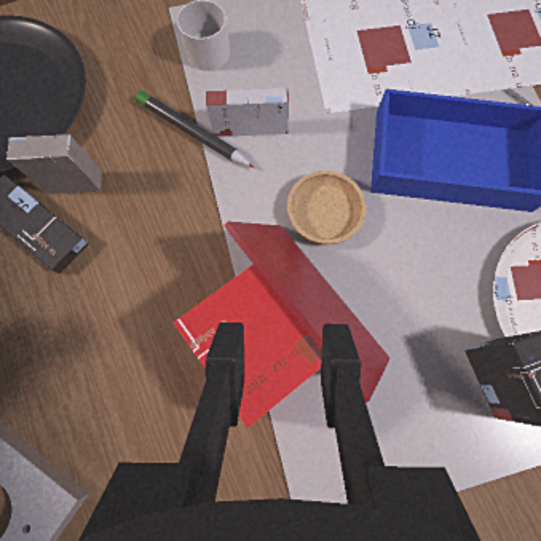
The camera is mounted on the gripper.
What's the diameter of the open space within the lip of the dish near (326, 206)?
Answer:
6.6 cm.
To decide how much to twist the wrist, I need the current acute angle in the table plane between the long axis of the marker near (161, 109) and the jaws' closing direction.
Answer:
33°.
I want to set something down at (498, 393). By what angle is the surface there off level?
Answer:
90°.
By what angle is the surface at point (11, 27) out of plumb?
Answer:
66°.
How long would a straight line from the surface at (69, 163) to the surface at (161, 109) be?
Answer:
11.1 cm.
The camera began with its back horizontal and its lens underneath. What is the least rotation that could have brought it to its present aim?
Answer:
15°.
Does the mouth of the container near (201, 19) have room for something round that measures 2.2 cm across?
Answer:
Yes.
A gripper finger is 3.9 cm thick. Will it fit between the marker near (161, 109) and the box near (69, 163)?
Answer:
Yes.
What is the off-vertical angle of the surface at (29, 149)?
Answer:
88°.
